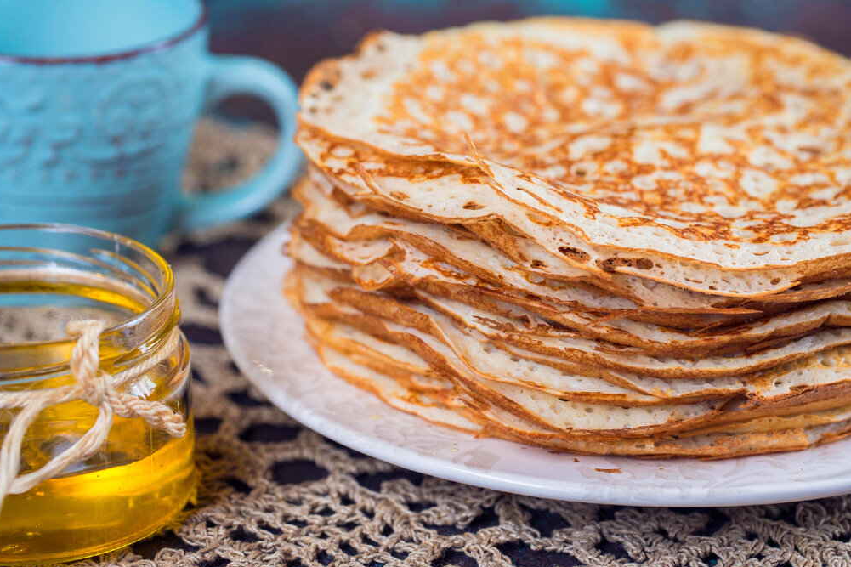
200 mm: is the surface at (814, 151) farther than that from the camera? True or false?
True.

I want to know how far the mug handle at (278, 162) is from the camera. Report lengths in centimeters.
Around 59.5 cm.

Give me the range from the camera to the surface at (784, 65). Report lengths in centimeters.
The surface at (784, 65) sits about 56.7 cm away.

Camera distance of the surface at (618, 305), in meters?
The depth is 0.421 m.

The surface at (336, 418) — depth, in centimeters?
Estimated at 44.2 cm.

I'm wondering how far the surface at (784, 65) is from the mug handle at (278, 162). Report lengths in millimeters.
Close to 203 mm.

